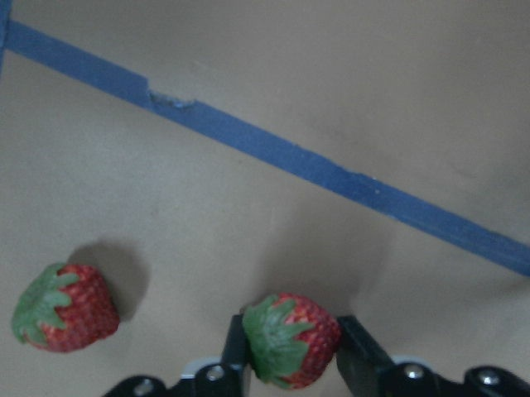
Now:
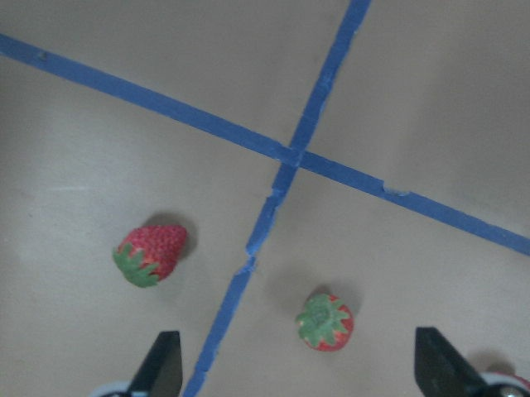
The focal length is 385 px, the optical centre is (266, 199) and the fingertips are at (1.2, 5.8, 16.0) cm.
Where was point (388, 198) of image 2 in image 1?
[158, 111]
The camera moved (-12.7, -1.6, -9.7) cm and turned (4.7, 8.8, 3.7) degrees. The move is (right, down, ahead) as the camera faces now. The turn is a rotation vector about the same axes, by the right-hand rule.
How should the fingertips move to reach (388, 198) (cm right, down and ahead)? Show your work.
Same point in image 1: (158, 111)
Lens distortion: small
Corrected for the turn = (158, 111) rotated by (-4.7, -8.8, -3.7) degrees = (88, 149)
Shift in x = 88 - 388 = -300 px
Pixels from centre = 88 - 266 = -178 px
Depth = (focal length · move right - pixels from centre · move ahead) / shift = (385 · (-12.7) - (-178) · (-9.7)) / (-300) = (-4889.5 - 1726.6) / (-300) = -6616.1 / (-300) = 22.1 cm
Right of the camera = (x - centre x) · depth / focal length = (388 - 266) · 22.1 / 385 = 7.0 cm
Down from the camera = (y - centre y) · depth / focal length = (198 - 199) · 22.1 / 385 = -0.1 cm
From the fingertips = (right, down, depth) - fingertips = (7.0, -0.1, 22.1) - (1.2, 5.8, 16.0) = (5.8, -5.9, 6.1) cm
Between the fingers? no
